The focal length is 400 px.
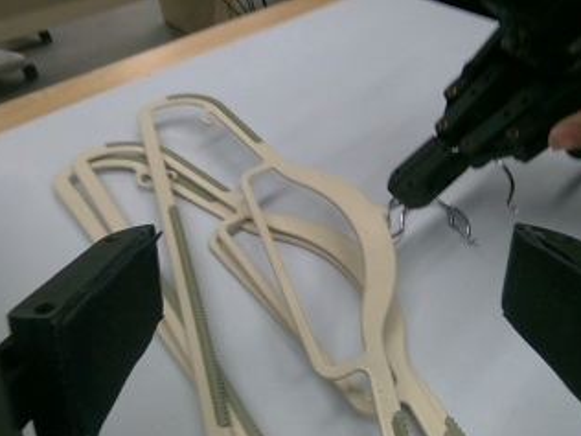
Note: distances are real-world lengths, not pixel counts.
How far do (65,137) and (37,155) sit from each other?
0.029 m

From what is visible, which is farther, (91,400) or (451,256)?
(451,256)

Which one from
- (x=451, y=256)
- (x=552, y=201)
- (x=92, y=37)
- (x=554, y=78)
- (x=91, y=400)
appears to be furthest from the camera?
(x=92, y=37)

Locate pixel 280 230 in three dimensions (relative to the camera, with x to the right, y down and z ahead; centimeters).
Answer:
(-0.7, 0.9, 27.3)

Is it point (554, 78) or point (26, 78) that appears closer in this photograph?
point (554, 78)

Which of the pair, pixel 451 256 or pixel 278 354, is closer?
pixel 278 354

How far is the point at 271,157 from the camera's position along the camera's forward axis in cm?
30.6

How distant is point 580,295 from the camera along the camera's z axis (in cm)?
7.2

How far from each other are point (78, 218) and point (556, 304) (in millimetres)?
293

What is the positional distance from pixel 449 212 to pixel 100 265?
0.261 meters

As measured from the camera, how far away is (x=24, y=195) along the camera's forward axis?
1.003ft

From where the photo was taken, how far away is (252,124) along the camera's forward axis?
365mm

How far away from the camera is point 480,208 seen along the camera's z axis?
0.952ft

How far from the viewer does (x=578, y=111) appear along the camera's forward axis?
0.645ft

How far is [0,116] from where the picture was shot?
40.9 cm

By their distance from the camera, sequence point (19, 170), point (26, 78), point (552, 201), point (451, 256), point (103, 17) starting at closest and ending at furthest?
1. point (451, 256)
2. point (552, 201)
3. point (19, 170)
4. point (26, 78)
5. point (103, 17)

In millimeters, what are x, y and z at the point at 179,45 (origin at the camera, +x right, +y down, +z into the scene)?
(-145, -225, 516)

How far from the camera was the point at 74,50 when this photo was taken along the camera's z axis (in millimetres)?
1778

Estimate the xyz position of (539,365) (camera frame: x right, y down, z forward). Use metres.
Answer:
(0.134, 0.079, 0.213)

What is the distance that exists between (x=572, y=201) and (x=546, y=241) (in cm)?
26.4

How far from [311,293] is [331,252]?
0.104ft

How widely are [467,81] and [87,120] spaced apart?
32.7 centimetres

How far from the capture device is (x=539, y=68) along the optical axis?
20.2 cm
